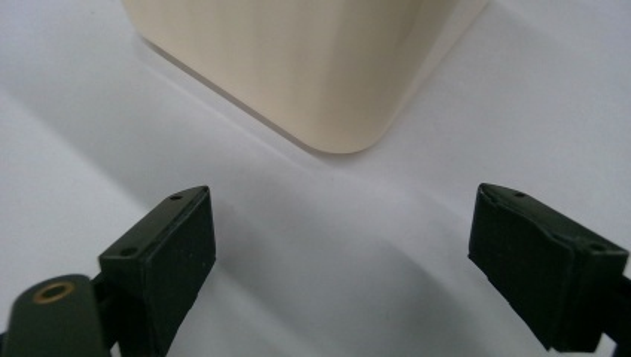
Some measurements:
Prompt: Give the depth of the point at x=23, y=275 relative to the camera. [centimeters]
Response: 9.7 centimeters

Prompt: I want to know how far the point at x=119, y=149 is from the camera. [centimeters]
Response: 12.4 centimeters

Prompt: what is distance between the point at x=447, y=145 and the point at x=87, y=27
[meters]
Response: 0.183 meters

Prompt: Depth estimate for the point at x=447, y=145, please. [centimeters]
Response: 15.7 centimeters

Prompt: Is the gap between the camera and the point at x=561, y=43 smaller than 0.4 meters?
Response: yes

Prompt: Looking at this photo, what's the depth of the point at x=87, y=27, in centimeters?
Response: 15.5 centimeters

